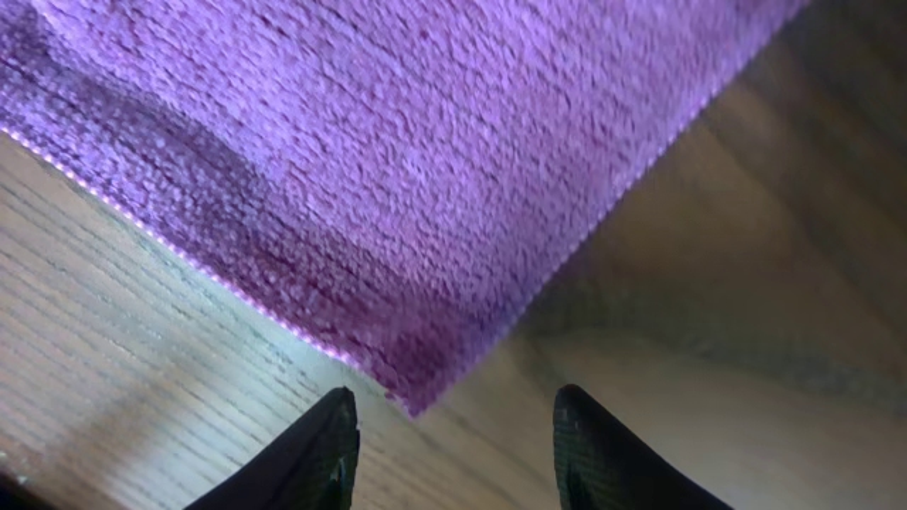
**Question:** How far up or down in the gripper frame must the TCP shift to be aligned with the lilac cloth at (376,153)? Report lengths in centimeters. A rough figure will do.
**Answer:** You'd move 5 cm up.

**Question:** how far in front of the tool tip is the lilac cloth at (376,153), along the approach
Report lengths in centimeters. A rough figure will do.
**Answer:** Close to 3 cm.

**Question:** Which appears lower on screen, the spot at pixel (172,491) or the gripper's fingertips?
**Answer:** In the frame, the spot at pixel (172,491) appears lower than the gripper's fingertips.

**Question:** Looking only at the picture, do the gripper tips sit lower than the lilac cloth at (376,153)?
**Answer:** Yes.

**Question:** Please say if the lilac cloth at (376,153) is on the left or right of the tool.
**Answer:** Should be left.

